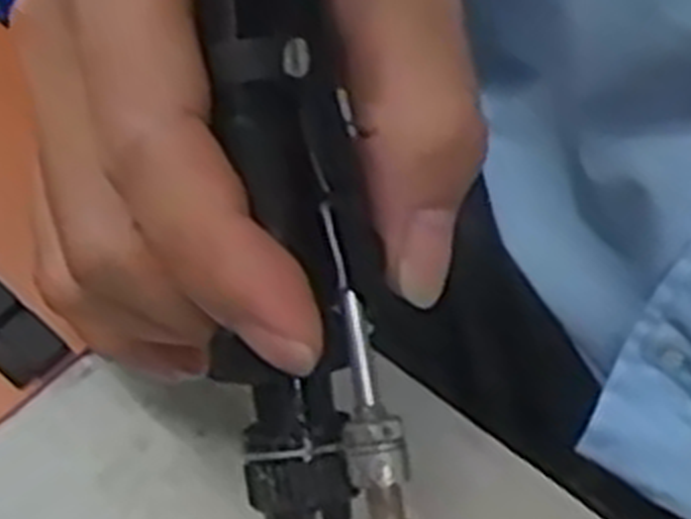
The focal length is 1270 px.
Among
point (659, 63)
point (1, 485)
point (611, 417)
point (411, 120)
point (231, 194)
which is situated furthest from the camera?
point (611, 417)

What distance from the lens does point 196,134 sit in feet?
0.69

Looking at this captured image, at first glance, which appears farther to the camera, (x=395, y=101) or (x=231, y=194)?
(x=395, y=101)

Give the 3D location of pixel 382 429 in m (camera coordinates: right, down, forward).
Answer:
(0.006, 0.028, 0.209)

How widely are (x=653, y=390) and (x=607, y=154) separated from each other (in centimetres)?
7.3

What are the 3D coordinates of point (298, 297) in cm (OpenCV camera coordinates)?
(-0.8, 0.6, 20.7)

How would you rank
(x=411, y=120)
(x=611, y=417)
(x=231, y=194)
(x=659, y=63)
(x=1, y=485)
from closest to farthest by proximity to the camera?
1. (x=231, y=194)
2. (x=411, y=120)
3. (x=1, y=485)
4. (x=659, y=63)
5. (x=611, y=417)

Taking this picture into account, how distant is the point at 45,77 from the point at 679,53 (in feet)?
0.56

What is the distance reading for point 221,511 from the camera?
0.27 m

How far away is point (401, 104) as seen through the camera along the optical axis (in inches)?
9.03

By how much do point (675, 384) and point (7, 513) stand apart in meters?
0.21

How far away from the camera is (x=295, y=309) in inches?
8.13

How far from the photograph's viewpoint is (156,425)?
28.6 centimetres

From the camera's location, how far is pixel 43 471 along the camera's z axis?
0.28m

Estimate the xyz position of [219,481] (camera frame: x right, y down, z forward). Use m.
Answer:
(-0.028, 0.049, 0.279)

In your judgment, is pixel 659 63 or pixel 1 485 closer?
pixel 1 485

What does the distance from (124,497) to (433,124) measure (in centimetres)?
11.2

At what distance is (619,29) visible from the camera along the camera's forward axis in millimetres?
341

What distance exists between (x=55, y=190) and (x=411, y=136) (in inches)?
2.67

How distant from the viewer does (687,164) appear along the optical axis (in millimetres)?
352

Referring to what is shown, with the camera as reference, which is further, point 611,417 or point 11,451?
point 611,417

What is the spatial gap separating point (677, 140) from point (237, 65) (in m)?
0.17

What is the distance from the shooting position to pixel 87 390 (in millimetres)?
292
